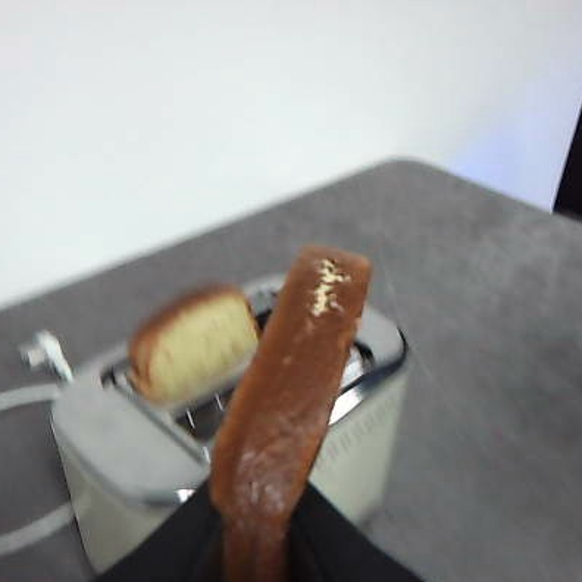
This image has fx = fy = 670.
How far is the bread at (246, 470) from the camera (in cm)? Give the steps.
Actual size ≈ 1.5 cm
Edges: (211, 463), (306, 483)
Size in the image = √((306 - 211)² + (483 - 463)²) = 97 px
Distance from the camera = focal length × actual size / size in the image = 670 × 1.5 / 97 = 10.4 cm
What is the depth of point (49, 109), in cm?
76.9
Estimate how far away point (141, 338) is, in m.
0.443
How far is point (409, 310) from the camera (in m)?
0.841
